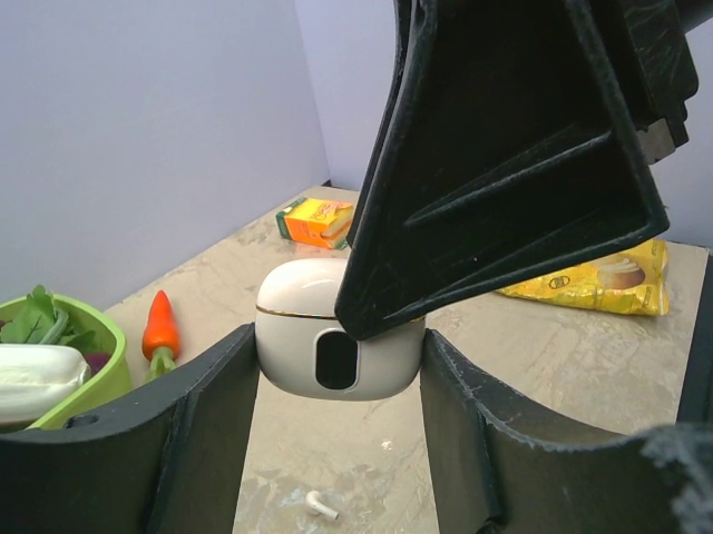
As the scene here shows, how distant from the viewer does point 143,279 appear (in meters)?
0.696

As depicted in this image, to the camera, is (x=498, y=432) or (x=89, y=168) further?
(x=89, y=168)

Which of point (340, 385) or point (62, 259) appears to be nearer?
point (340, 385)

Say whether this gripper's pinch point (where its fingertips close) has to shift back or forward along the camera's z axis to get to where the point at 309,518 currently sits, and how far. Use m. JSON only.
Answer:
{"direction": "forward", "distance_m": 0.196}

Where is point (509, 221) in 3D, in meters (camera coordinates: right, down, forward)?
(0.035, -0.012, 0.102)

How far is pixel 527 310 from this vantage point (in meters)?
0.510

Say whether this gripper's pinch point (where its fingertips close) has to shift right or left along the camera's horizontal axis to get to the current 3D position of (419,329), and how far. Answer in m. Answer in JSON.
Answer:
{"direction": "right", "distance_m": 0.025}

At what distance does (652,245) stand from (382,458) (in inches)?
16.99

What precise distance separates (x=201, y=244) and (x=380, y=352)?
2.301 ft

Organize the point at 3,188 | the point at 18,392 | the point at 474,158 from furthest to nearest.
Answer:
the point at 3,188, the point at 18,392, the point at 474,158

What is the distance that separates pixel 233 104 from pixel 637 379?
713mm

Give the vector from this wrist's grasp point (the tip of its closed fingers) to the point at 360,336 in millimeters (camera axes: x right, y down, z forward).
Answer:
(7, -6, -25)

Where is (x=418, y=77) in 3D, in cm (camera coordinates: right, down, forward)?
(1.1, -3.9, 8.6)

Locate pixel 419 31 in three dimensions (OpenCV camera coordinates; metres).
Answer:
(0.011, -0.046, 0.083)

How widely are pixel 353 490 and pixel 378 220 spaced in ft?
1.044

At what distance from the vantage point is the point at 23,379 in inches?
14.66

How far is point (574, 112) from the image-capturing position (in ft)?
0.293

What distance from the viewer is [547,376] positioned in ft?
1.395

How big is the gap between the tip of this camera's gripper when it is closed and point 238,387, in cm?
4.0

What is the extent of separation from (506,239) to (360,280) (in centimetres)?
3.8

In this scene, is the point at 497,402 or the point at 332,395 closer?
the point at 497,402

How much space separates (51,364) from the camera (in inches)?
15.24

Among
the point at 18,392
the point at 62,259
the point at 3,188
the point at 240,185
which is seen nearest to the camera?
the point at 18,392

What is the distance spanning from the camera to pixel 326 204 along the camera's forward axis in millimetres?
733

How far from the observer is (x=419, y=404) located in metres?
0.421

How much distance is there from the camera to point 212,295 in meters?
0.642

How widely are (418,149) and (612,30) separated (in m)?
0.043
